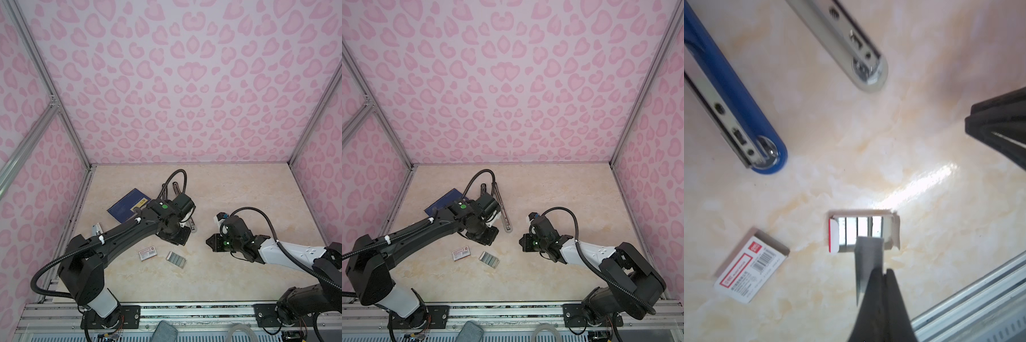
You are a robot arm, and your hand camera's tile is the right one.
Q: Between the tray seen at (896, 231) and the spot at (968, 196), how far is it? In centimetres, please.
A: approximately 10.0 cm
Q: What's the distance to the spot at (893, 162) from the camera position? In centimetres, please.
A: approximately 20.8 cm
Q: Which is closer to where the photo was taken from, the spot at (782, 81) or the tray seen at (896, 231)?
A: the spot at (782, 81)
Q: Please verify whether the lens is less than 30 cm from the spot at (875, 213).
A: yes
